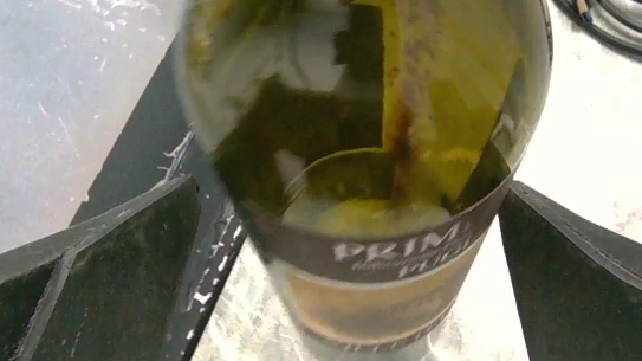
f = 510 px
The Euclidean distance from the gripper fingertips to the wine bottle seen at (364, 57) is 7 cm.
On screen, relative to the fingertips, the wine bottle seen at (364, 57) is higher.
